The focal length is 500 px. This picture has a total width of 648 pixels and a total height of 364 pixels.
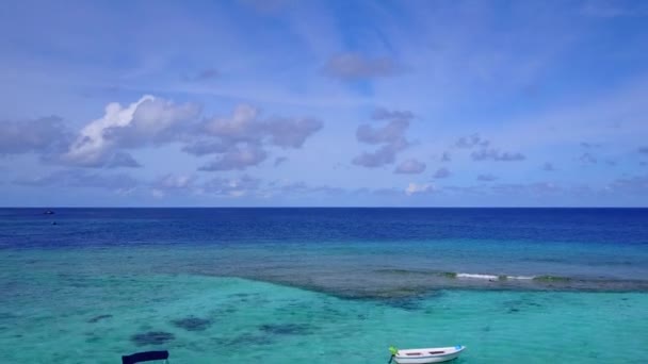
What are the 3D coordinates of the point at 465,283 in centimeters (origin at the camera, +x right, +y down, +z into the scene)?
(1063, 766, 3750)

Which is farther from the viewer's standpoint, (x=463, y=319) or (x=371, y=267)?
(x=371, y=267)

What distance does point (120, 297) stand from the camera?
31562mm

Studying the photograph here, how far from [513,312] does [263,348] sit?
14998 millimetres

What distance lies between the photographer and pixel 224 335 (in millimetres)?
23797

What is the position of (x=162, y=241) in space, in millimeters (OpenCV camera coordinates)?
(-23973, 8782, 73938)

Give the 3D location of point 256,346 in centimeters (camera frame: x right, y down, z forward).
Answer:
(-303, 737, 2230)

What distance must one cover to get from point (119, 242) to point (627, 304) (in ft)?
204

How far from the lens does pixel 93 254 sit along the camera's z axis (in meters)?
53.2

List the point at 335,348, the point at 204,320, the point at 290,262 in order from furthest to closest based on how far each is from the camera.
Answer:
1. the point at 290,262
2. the point at 204,320
3. the point at 335,348

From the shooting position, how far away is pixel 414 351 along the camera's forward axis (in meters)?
19.9

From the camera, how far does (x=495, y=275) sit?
41.5m

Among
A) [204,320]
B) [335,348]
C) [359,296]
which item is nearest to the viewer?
[335,348]

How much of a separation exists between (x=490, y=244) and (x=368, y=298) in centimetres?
4431

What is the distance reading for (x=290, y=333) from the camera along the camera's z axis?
2423 centimetres

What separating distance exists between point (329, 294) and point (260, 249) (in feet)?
97.4

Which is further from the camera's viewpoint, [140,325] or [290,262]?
[290,262]

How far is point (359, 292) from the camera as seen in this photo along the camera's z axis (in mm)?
34219

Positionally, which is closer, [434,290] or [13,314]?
[13,314]

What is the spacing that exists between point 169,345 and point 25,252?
41.6m

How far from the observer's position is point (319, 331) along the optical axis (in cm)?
2462

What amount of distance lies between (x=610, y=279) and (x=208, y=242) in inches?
2034

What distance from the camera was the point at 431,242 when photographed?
245ft
